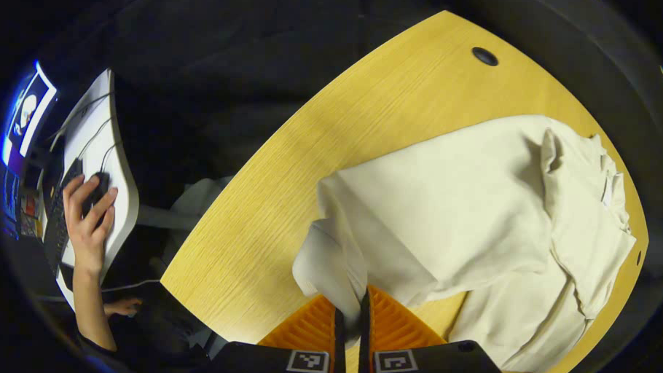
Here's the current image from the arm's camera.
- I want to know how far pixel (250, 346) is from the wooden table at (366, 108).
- 0.269 metres
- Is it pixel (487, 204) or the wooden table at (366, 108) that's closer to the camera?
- Pixel (487, 204)
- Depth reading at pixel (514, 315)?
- 0.165 metres
